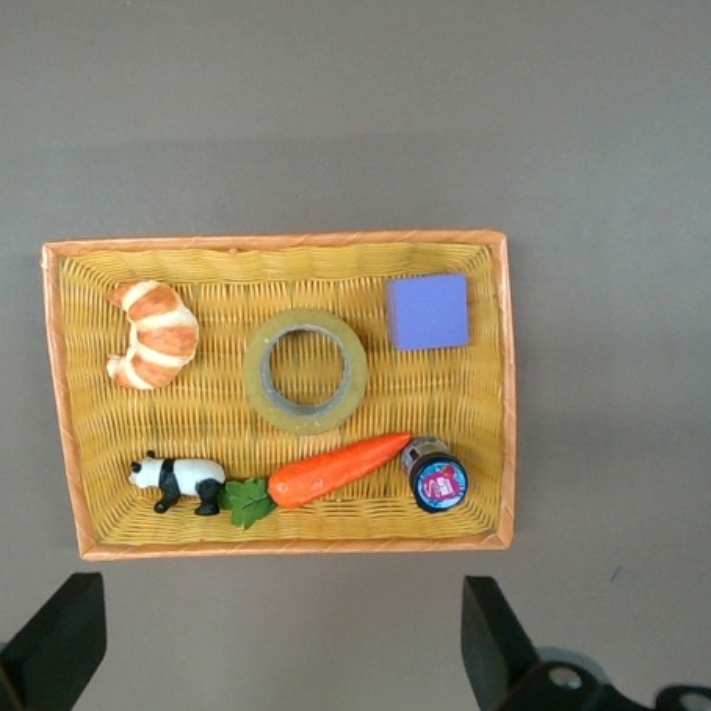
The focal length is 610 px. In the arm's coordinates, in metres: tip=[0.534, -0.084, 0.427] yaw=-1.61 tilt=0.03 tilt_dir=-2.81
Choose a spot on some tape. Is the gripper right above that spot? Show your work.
Tape: pixel (290, 415)
Where the gripper would land: (306, 397)
Error right in the picture ~ -0.015 m
Error up in the picture ~ -0.011 m
Picture right, in the arm's axes = (cos(yaw), sin(yaw)) = (cos(-1.61), sin(-1.61)) = (-0.039, -0.999)
Picture up, in the arm's axes = (-sin(yaw), cos(yaw)) = (0.999, -0.039)
Move = error right * picture right + error up * picture up = -0.015 * (-0.039, -0.999) + (-0.011) * (0.999, -0.039) = (-0.010, 0.015) m
Target = tip + move = (0.534, -0.084) + (-0.010, 0.015) = (0.524, -0.069) m
Distance to move = sqrt((-0.010)**2 + 0.015**2) = 0.018 m
Lined up (within 0.02 m)? 0.018 < 0.02, so yes
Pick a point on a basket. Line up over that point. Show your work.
Basket: pixel (453, 395)
Where the gripper would land: (306, 397)
Error right in the picture ~ 0.141 m
Error up in the picture ~ 0.001 m
Picture right, in the arm's axes = (cos(yaw), sin(yaw)) = (cos(-1.61), sin(-1.61)) = (-0.039, -0.999)
Picture up, in the arm's axes = (-sin(yaw), cos(yaw)) = (0.999, -0.039)
Move = error right * picture right + error up * picture up = 0.141 * (-0.039, -0.999) + 0.001 * (0.999, -0.039) = (-0.004, -0.141) m
Target = tip + move = (0.534, -0.084) + (-0.004, -0.141) = (0.530, -0.225) m
Distance to move = sqrt((-0.004)**2 + (-0.141)**2) = 0.141 m
Already lined up (within 0.02 m)? 0.141 >= 0.02, so no
